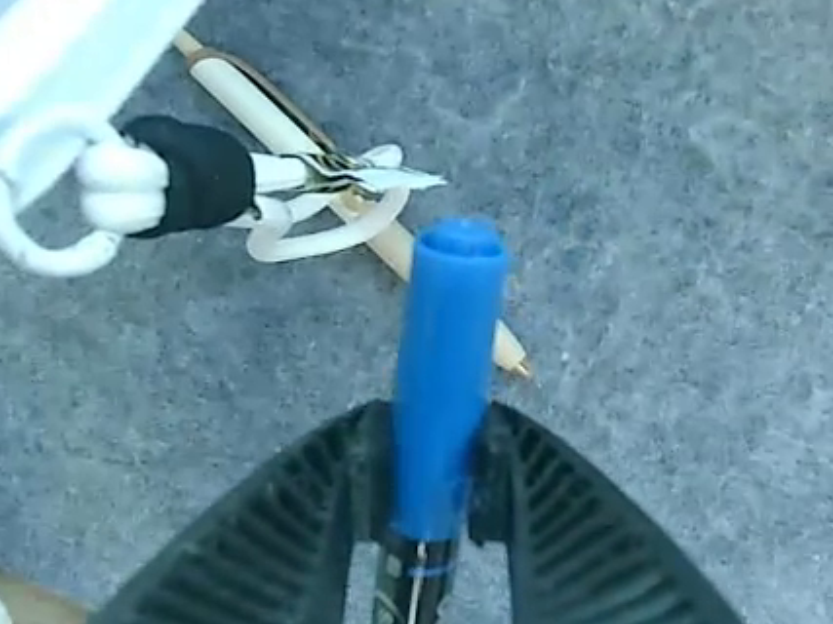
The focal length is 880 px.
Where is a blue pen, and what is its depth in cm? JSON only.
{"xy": [457, 256], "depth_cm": 11.7}
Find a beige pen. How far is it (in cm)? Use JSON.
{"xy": [229, 80], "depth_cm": 25.9}
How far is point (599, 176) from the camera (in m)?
0.258
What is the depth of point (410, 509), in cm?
12.5
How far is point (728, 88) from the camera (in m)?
0.253
